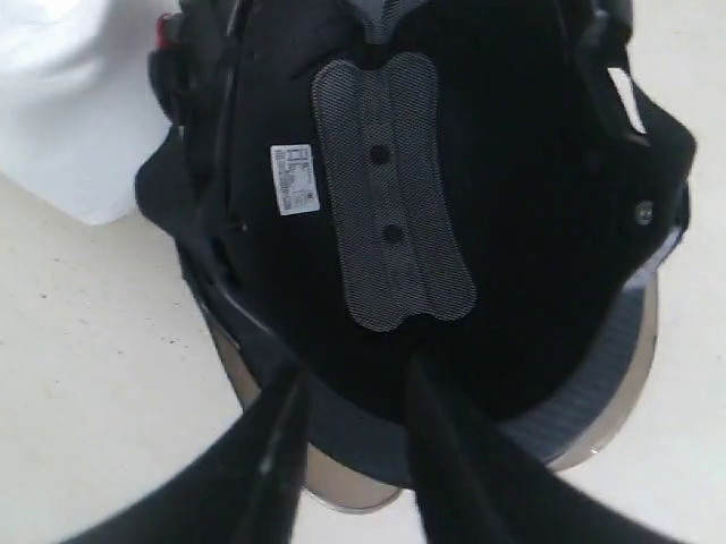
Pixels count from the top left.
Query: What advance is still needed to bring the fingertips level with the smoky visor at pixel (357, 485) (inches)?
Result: 4.7 inches more.
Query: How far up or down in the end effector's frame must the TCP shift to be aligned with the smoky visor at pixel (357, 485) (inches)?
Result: Move 5.4 inches down.
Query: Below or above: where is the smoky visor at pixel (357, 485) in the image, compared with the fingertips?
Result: The smoky visor at pixel (357, 485) appears below the fingertips in the image.
